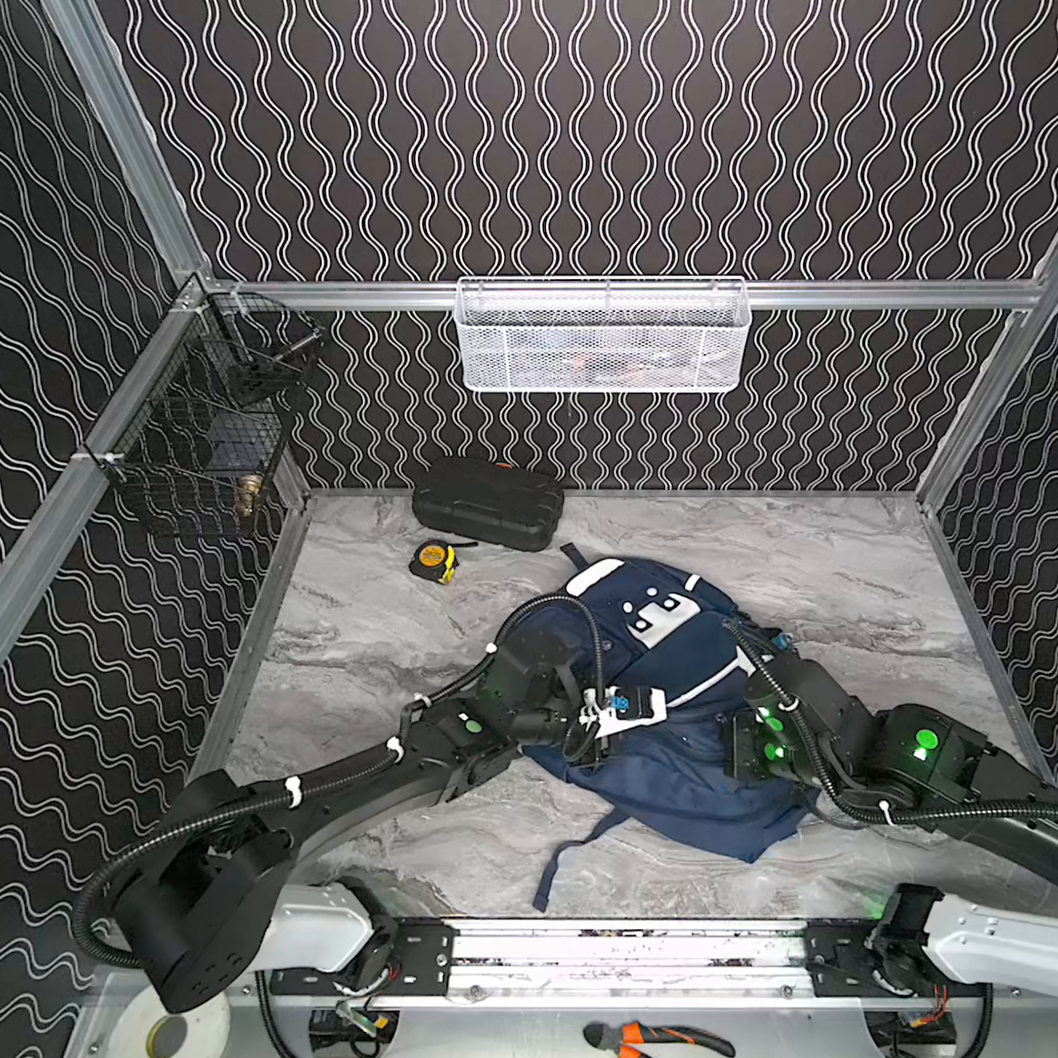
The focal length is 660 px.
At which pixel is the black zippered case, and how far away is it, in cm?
(519, 506), 112.6 cm
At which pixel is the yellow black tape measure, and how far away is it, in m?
(437, 561), 1.089 m
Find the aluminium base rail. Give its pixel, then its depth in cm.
(848, 960), 75.3 cm
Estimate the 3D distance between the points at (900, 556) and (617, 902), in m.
0.75
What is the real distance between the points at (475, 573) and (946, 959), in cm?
80.0
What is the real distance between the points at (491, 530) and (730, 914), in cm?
65.7
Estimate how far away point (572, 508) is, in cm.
120.5
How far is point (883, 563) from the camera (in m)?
1.14
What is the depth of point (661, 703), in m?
0.67
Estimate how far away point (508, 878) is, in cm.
82.0
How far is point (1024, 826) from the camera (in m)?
0.46
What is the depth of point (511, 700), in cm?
63.4
